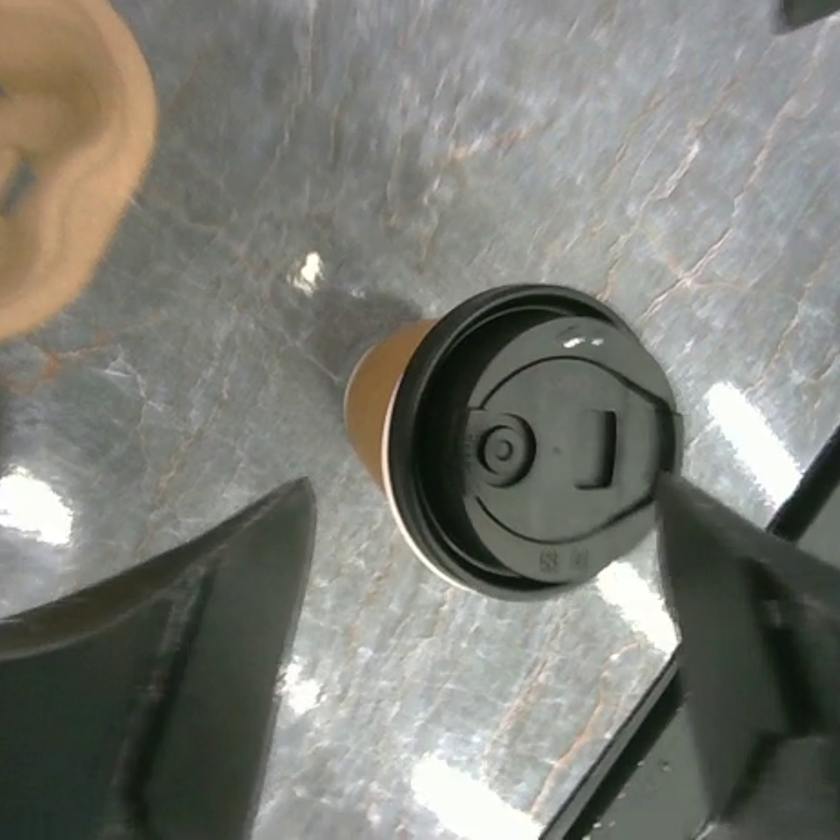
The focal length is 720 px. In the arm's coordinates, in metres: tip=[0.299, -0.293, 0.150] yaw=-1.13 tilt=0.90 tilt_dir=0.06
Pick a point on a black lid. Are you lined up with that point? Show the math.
Black lid: at (535, 431)
Spot straight below the gripper: (430, 473)
Error right in the image ~ 0.026 m
Error up in the image ~ 0.010 m
Image right, in the arm's axes = (cos(yaw), sin(yaw)) = (cos(-1.13), sin(-1.13)) = (0.427, -0.904)
Image up, in the arm's axes = (-sin(yaw), cos(yaw)) = (0.904, 0.427)
Move = error right * image right + error up * image up = 0.026 * (0.427, -0.904) + 0.010 * (0.904, 0.427) = (0.020, -0.019) m
New position = tip + move = (0.299, -0.293) + (0.020, -0.019) = (0.319, -0.312) m
Length of the move = sqrt(0.020**2 + (-0.019)**2) = 0.028 m
Lined up (within 0.02 m)? 0.028 >= 0.02, so no
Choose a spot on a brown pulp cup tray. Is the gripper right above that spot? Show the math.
Brown pulp cup tray: at (26, 86)
Spot straight below the gripper: (430, 473)
Error right in the image ~ -0.094 m
Error up in the image ~ 0.110 m
Image right, in the arm's axes = (cos(yaw), sin(yaw)) = (cos(-1.13), sin(-1.13)) = (0.427, -0.904)
Image up, in the arm's axes = (-sin(yaw), cos(yaw)) = (0.904, 0.427)
Move = error right * image right + error up * image up = -0.094 * (0.427, -0.904) + 0.110 * (0.904, 0.427) = (0.059, 0.132) m
New position = tip + move = (0.299, -0.293) + (0.059, 0.132) = (0.358, -0.161) m
Length of the move = sqrt(0.059**2 + 0.132**2) = 0.145 m
Lined up (within 0.02 m)? 0.145 >= 0.02, so no
